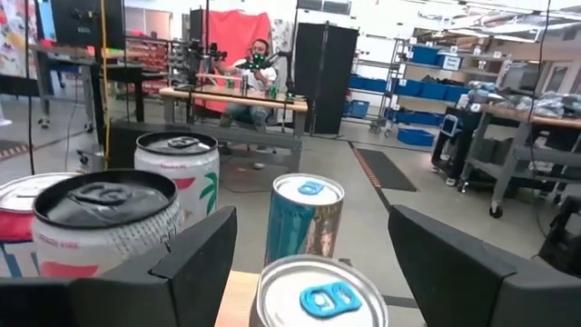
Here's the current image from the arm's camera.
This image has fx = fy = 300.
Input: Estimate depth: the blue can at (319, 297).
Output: ~11.9 cm.
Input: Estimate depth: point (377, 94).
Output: ~521.1 cm.
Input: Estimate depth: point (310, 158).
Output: ~372.8 cm.
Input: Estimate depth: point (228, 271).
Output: ~9.3 cm.
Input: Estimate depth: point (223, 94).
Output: ~250.7 cm.
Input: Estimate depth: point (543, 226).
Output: ~275.8 cm.
